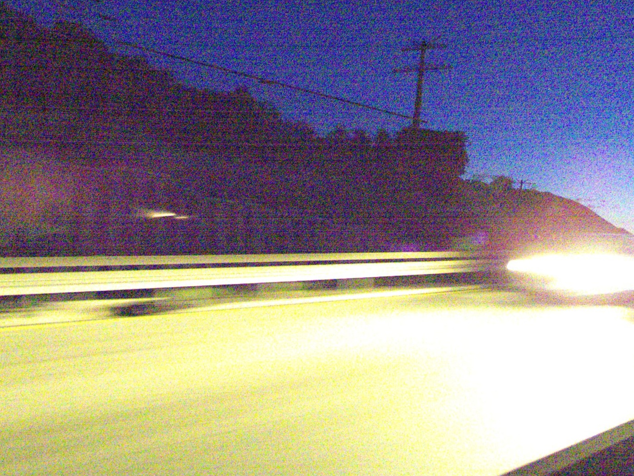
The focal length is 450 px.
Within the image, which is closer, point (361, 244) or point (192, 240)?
point (192, 240)

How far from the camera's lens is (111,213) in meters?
47.7

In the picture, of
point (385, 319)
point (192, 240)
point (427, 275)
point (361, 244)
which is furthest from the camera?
point (361, 244)

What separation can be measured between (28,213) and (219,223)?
19.9 m

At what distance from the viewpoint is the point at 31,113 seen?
5872cm

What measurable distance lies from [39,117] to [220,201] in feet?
91.0

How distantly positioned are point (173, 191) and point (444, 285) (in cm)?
4587

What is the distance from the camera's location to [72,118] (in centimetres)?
6098

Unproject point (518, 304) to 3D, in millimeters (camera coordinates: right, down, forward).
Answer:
(4214, 1335, 9490)

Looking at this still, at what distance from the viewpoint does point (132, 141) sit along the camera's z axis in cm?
6293

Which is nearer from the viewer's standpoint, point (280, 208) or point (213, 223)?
point (213, 223)

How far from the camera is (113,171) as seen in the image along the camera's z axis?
48.3m

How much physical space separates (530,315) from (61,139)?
6332cm

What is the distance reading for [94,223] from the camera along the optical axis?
154 ft

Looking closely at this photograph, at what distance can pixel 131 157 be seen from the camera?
60084 millimetres

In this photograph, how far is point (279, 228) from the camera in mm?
60177

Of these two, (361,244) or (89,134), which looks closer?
(89,134)

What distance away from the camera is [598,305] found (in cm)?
966

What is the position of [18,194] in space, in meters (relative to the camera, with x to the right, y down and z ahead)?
(-29.57, -4.18, 43.58)

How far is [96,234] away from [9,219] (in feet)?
26.0

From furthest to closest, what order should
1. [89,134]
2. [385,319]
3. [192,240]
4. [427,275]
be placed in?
[89,134]
[192,240]
[427,275]
[385,319]

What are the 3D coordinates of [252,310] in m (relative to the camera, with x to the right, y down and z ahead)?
(-1.17, 1.26, 8.04)

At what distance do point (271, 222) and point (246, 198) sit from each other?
4475mm
